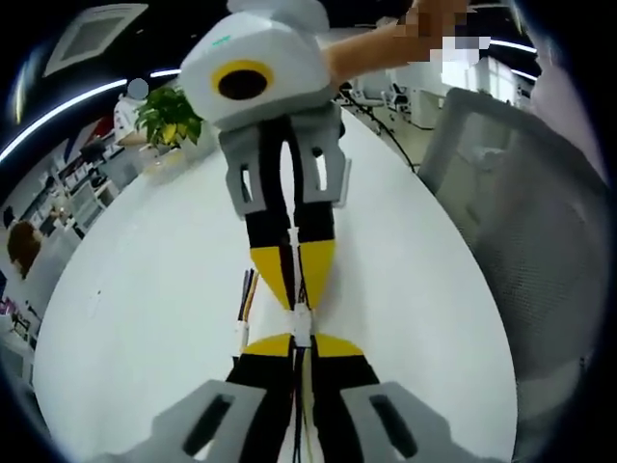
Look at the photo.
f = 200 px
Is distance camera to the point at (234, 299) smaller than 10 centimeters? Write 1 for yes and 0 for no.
0
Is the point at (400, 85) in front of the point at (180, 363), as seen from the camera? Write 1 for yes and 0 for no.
0
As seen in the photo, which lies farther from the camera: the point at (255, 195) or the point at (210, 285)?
The point at (210, 285)
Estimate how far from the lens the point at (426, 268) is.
17.4 centimeters
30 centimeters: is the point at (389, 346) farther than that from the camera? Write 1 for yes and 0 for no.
0
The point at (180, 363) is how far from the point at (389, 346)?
19.3 centimeters
